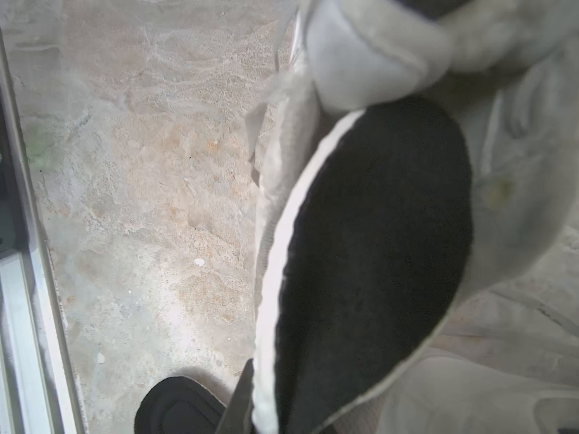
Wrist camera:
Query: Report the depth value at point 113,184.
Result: 23.8 cm.
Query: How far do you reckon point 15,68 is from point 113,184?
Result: 20.2 cm.
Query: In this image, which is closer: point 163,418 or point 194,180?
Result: Point 163,418.
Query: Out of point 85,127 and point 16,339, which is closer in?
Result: Point 16,339.
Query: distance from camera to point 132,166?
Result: 24.4 cm.
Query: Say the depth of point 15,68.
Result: 27.6 cm.
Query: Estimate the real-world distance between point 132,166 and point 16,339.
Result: 17.6 cm.
